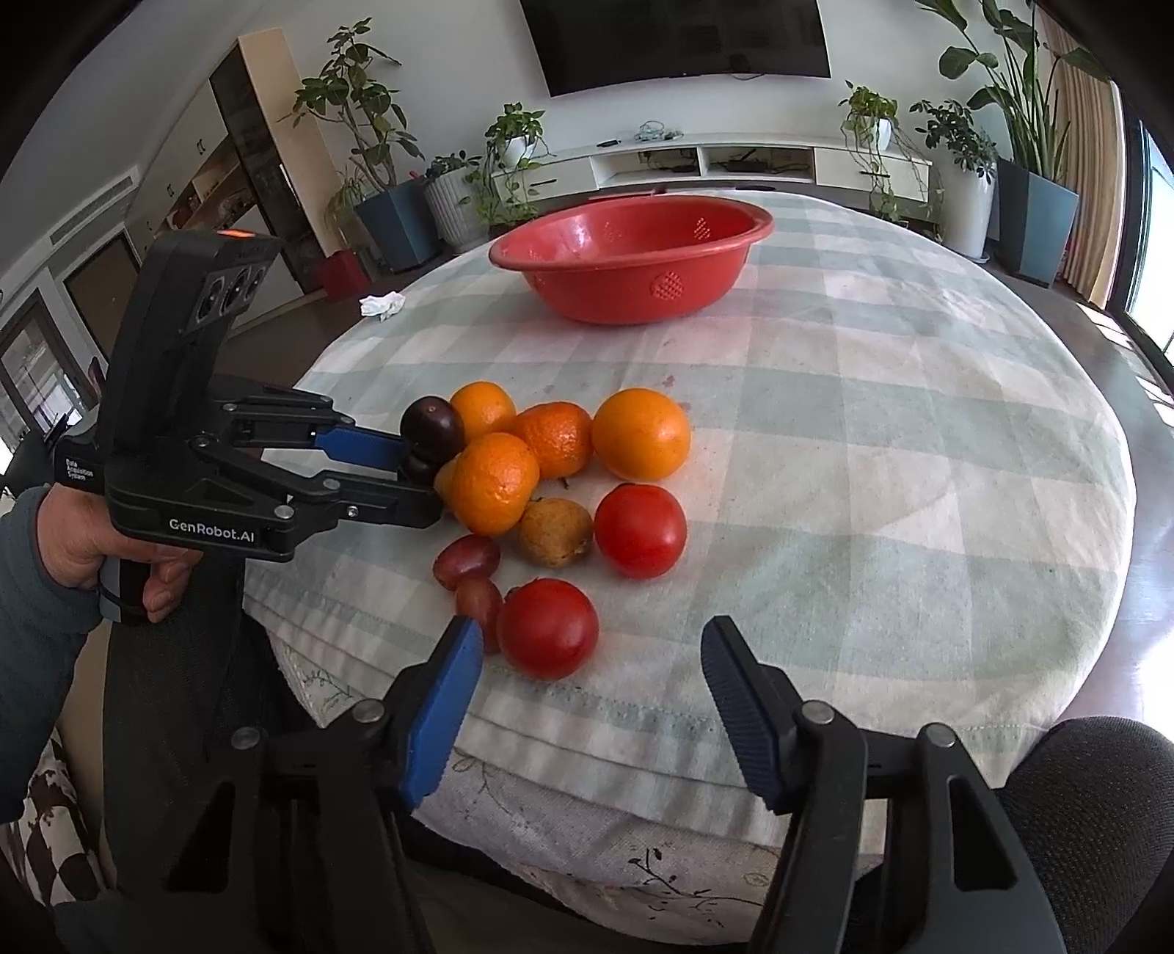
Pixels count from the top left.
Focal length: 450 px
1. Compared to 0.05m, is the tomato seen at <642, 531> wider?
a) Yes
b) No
b
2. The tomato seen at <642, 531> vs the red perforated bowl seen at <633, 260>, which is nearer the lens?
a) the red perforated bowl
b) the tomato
b
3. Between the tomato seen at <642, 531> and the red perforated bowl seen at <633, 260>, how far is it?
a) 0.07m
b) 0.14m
b
